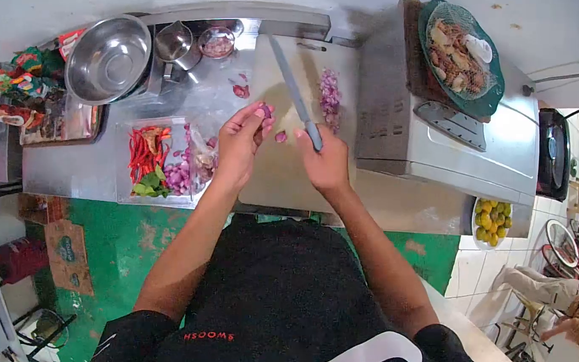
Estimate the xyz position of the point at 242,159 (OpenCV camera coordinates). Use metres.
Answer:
(-0.074, -0.035, 0.409)

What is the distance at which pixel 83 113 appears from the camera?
0.546 m

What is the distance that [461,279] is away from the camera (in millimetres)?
1690

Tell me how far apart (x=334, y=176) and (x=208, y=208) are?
0.674 ft

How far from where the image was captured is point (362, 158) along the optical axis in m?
0.597

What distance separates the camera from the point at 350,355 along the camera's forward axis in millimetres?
200

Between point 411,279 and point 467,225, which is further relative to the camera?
point 467,225

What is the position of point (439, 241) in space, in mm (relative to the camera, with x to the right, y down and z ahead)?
(1035, 372, 1526)

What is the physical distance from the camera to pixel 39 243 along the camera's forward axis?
4.132ft

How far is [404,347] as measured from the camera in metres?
0.199

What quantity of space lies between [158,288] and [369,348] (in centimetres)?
30.6

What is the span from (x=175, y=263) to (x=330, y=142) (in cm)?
31.1

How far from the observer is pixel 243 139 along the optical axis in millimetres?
407

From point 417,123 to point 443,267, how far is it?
165.7cm

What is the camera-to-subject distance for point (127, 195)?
0.573m

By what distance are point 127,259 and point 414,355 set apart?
1.668m

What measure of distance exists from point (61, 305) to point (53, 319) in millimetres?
186

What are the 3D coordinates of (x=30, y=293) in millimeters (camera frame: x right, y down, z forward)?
(-2108, 878, 1170)

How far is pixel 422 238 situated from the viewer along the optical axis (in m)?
1.487
